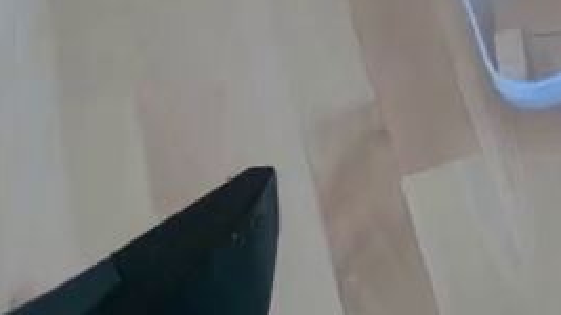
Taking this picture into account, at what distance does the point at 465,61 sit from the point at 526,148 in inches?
2.35

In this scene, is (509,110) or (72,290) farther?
(509,110)

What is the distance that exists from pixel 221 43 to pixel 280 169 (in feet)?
0.29

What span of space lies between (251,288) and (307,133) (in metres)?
0.30

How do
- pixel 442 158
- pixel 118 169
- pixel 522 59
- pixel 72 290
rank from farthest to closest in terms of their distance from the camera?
pixel 118 169 → pixel 442 158 → pixel 522 59 → pixel 72 290

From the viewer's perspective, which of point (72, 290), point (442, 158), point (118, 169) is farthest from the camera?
point (118, 169)

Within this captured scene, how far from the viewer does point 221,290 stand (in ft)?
0.27

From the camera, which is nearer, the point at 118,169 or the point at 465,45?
the point at 465,45

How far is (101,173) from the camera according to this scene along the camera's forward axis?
0.42 meters

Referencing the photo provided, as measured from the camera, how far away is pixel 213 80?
41.6 cm

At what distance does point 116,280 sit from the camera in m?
0.07

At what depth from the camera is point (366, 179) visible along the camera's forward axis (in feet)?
1.22

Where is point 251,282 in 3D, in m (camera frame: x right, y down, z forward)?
(-0.003, 0.016, 0.091)

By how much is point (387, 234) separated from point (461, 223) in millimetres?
39

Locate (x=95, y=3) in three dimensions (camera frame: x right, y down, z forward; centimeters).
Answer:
(-11.7, -10.0, 45.6)

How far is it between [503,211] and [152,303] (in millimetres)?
307

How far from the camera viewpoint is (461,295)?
34.4 cm

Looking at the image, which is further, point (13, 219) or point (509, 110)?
point (13, 219)

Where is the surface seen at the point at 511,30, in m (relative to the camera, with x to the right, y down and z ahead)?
(0.125, -0.069, 0.353)

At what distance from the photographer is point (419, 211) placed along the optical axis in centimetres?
36.0

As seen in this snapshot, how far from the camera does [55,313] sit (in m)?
0.07

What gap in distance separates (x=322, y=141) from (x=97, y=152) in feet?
0.45

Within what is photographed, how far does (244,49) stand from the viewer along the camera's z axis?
1.361 feet
